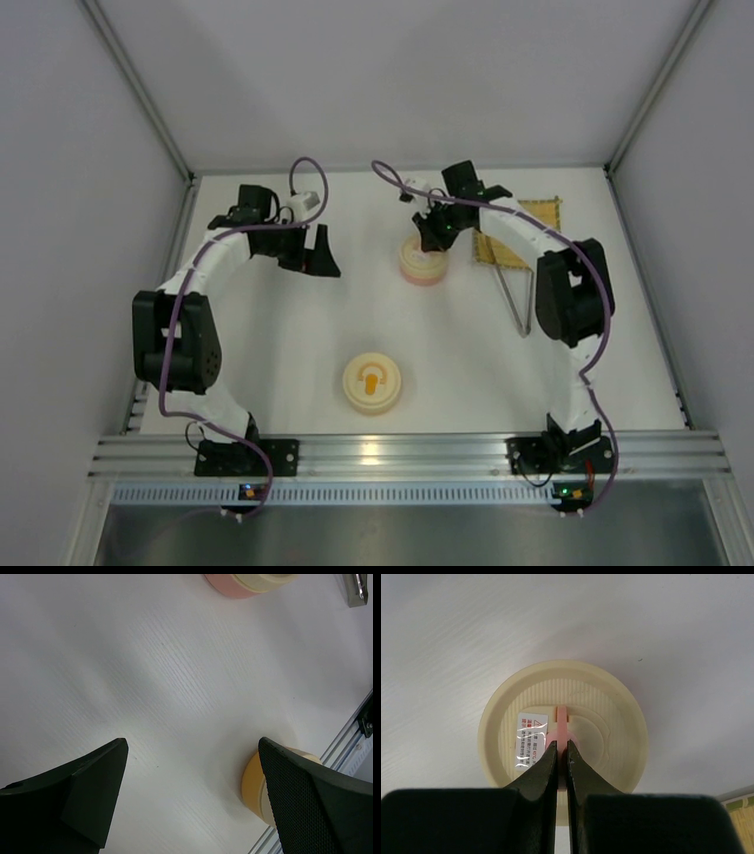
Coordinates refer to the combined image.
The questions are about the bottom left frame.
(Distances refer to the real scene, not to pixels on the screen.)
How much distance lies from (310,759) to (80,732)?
0.291m

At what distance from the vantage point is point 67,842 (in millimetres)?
82

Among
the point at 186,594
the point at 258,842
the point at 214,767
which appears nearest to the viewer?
the point at 186,594

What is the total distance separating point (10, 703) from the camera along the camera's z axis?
0.189 meters

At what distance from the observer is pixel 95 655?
216mm

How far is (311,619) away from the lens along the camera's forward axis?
363 mm

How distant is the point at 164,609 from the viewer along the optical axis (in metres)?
0.242

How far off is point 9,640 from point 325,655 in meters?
0.444

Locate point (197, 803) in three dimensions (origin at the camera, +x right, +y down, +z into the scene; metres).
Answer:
(0.011, 0.120, 0.307)

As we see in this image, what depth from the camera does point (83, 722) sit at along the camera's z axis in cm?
22.0

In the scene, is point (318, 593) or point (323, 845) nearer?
point (323, 845)

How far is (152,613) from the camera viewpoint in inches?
9.32

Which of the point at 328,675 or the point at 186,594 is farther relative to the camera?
the point at 328,675

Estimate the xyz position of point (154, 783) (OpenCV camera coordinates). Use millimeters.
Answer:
(-42, 82, 270)

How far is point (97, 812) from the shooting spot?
0.106 m

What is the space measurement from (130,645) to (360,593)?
406mm

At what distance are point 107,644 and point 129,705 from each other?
0.212 feet

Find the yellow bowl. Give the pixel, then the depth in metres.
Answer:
(255, 785), 0.315 metres
